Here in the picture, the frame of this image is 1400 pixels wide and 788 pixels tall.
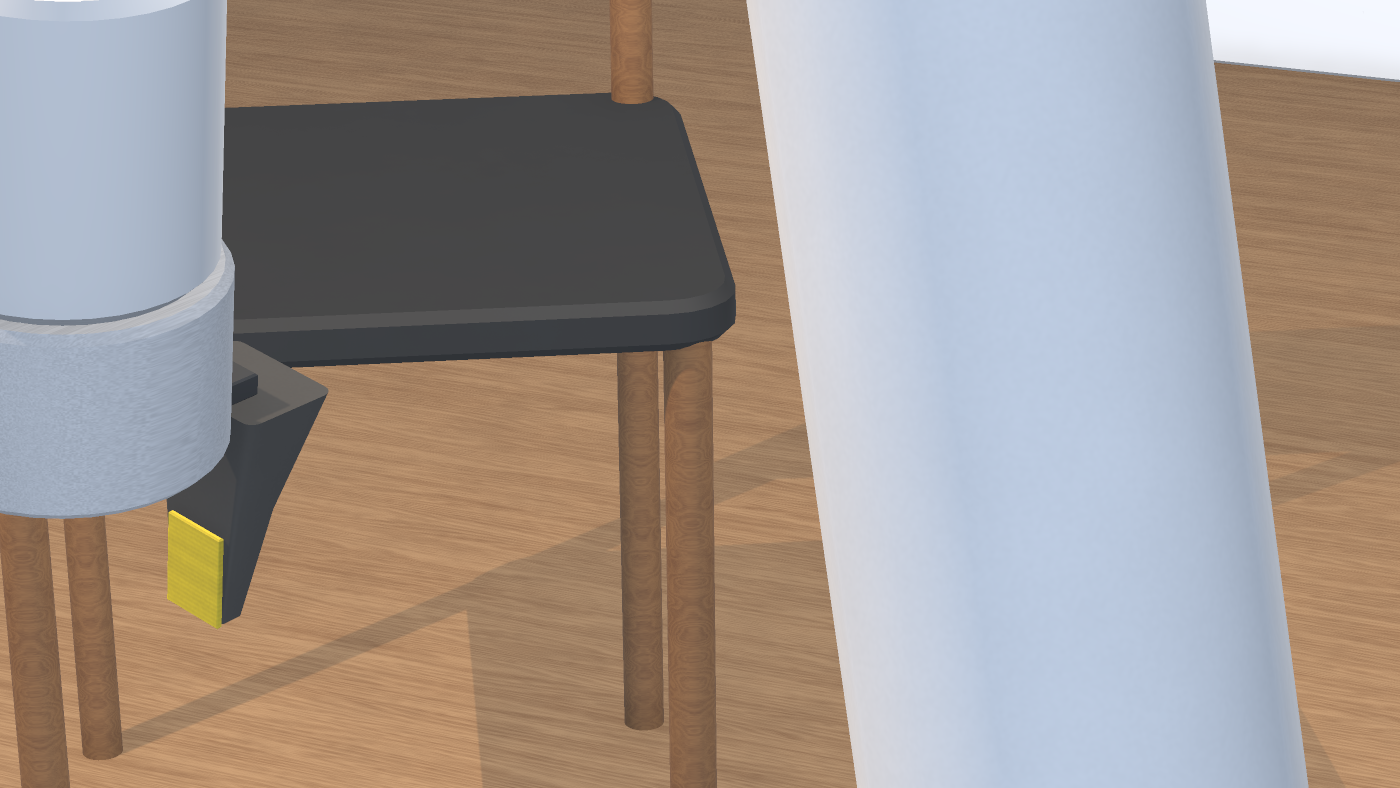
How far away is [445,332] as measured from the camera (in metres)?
2.004

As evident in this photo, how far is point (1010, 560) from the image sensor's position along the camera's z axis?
35.5 cm

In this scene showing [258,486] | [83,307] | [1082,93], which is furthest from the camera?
[258,486]

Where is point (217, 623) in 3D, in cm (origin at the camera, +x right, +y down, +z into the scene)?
(-11.5, 5.5, 86.1)

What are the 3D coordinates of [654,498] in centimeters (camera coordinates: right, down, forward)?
(-3.1, 7.2, 247.8)

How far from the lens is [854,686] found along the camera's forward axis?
37.2 centimetres

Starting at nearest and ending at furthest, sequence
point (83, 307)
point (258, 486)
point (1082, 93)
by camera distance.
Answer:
point (1082, 93)
point (83, 307)
point (258, 486)

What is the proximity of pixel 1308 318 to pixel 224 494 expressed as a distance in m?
2.546

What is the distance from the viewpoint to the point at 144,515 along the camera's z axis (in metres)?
2.905

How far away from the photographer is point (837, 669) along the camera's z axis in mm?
2626

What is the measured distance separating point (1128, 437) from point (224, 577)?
52.6 cm

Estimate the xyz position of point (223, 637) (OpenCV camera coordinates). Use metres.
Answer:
(-0.356, 0.182, 2.689)

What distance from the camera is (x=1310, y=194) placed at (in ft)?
11.921

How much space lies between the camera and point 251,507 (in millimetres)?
847

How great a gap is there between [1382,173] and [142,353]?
305.1cm

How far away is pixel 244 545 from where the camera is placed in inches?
33.58

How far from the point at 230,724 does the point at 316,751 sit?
78 millimetres

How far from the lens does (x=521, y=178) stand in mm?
2225

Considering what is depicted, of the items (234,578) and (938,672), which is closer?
(938,672)

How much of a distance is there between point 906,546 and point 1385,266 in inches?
123.50

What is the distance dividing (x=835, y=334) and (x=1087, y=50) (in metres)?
0.038

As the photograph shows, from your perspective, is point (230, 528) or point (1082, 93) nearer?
point (1082, 93)

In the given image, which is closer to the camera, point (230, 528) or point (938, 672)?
point (938, 672)
